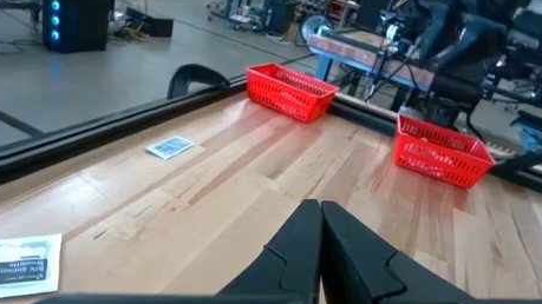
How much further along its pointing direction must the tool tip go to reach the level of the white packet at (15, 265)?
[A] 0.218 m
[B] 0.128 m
B
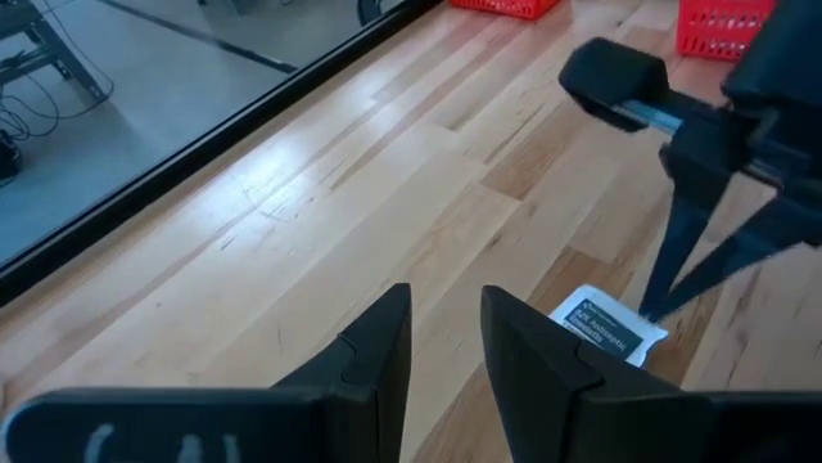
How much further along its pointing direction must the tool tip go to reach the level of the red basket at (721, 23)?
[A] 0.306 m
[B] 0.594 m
A
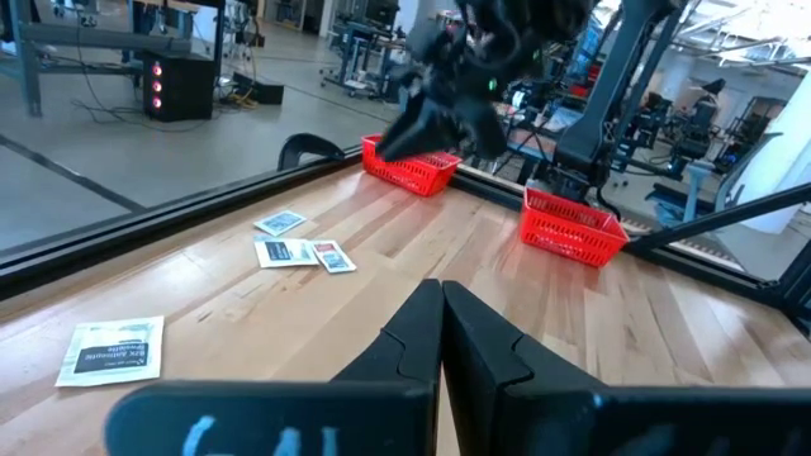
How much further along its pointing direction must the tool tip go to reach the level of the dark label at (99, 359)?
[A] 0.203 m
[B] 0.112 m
B
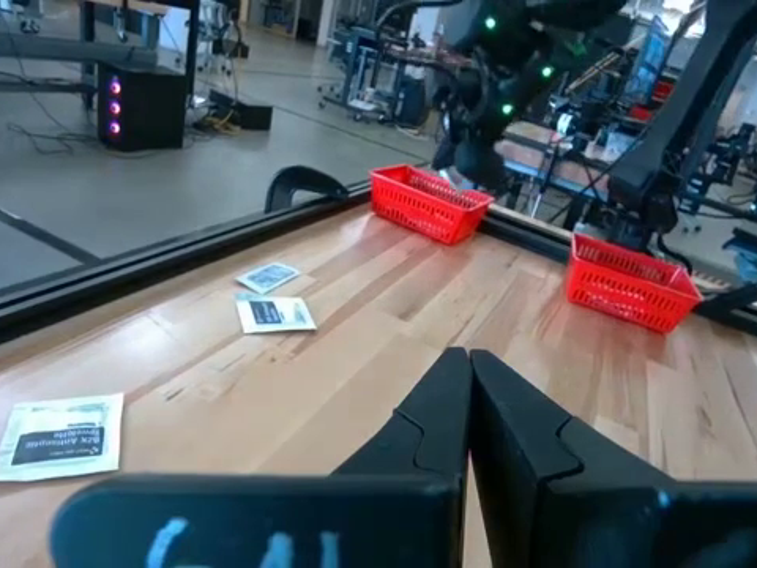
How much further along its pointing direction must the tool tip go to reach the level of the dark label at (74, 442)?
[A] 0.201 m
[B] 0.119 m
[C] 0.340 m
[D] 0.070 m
B
